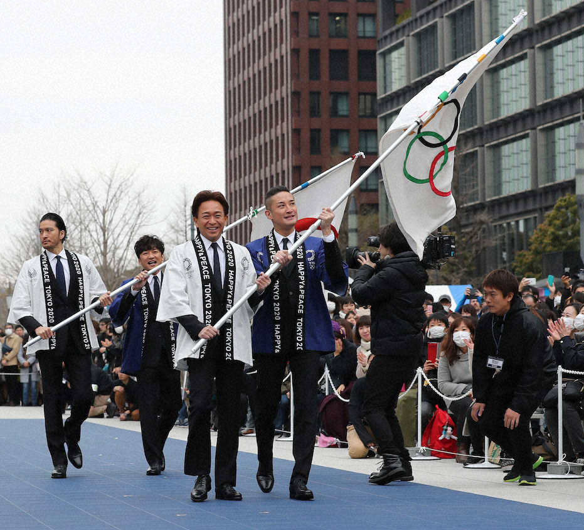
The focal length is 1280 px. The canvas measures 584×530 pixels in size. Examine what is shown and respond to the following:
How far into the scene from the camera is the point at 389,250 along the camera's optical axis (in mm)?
10757

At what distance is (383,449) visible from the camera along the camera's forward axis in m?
10.4

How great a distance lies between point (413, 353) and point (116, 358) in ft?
44.5

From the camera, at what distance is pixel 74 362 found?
1112 cm

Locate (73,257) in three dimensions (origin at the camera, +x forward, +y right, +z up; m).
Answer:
(11.30, -1.94, 0.07)

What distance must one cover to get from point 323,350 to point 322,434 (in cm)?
665

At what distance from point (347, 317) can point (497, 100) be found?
44964 mm

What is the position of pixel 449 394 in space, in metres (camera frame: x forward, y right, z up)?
(13.03, 1.61, -1.32)

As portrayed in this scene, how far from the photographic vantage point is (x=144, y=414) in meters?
11.4

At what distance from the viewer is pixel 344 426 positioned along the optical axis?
1519cm

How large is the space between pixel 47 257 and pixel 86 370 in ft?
3.48

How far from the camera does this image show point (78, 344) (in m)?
11.1

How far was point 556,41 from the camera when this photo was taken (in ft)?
180

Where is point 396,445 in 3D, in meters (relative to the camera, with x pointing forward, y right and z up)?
(10.48, 0.86, -1.48)

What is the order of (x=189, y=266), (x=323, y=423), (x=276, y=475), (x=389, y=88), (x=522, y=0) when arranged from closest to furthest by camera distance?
(x=189, y=266) < (x=276, y=475) < (x=323, y=423) < (x=522, y=0) < (x=389, y=88)

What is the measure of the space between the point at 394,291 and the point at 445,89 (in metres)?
1.86

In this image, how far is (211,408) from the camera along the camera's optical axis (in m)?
9.05

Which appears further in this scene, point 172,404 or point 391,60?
point 391,60

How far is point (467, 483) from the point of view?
424 inches

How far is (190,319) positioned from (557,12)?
48.4 metres

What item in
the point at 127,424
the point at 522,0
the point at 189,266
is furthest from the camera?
the point at 522,0

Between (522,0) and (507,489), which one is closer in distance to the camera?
(507,489)

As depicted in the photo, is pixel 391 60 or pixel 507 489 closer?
pixel 507 489
